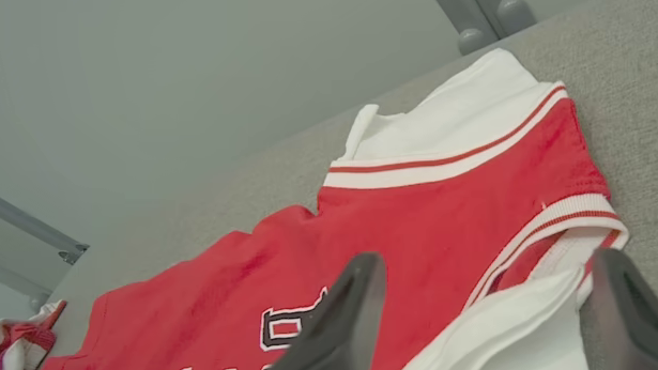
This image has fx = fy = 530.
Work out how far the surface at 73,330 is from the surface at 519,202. 452 millimeters.
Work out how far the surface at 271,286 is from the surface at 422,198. 109 millimeters.
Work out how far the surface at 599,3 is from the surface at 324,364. 293 millimeters.
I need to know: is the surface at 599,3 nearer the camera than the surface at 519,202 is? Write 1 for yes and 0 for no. 0
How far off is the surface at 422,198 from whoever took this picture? 262 millimeters.
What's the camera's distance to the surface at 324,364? 80 millimeters.
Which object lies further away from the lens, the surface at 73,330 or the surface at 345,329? The surface at 73,330.
